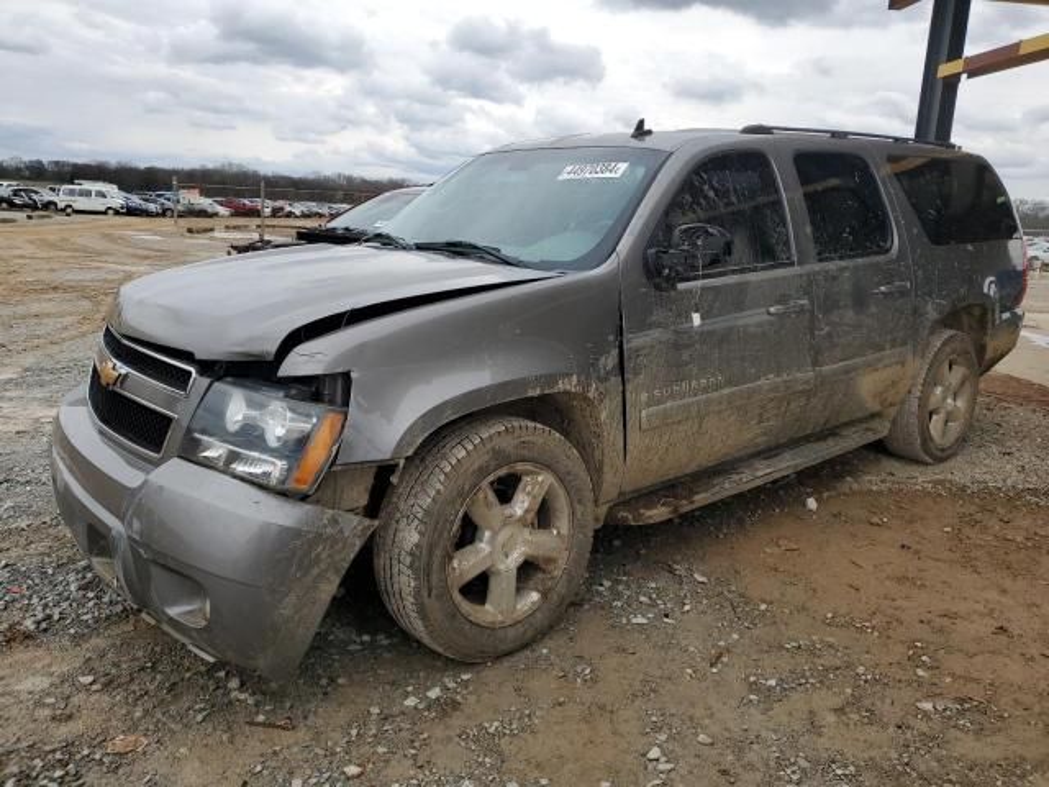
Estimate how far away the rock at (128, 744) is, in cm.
250.8
